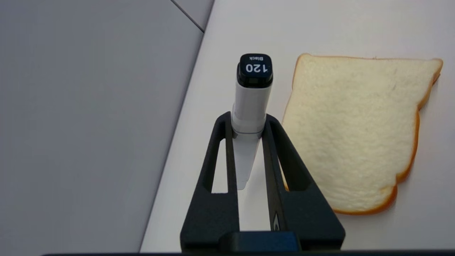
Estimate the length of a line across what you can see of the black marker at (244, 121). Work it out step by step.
Physical size ~ 1.7 cm
Endpoints: (230, 119), (264, 124)
Size in pixels = sqrt((264 - 230)**2 + (124 - 119)**2) = 34 px
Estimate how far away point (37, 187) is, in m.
0.207
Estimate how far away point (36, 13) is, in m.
0.189
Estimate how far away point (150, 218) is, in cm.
32.5
